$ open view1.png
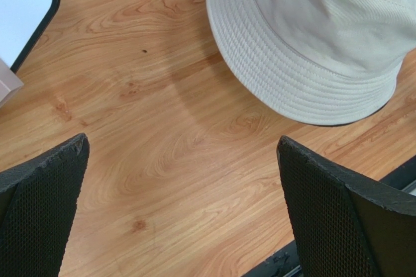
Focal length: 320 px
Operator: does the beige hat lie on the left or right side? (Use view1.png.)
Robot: right
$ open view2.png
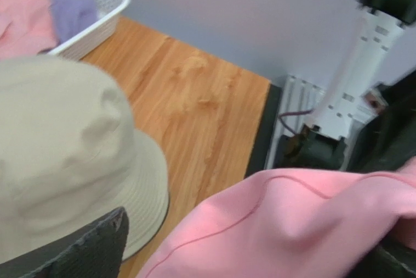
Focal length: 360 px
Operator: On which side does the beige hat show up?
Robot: left
